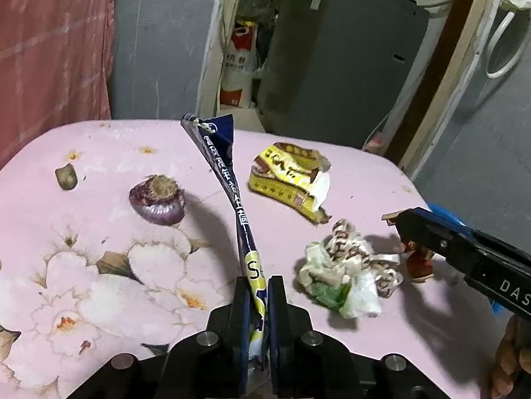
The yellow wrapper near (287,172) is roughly 65 millimetres across.
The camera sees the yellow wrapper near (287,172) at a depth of 225 millimetres.
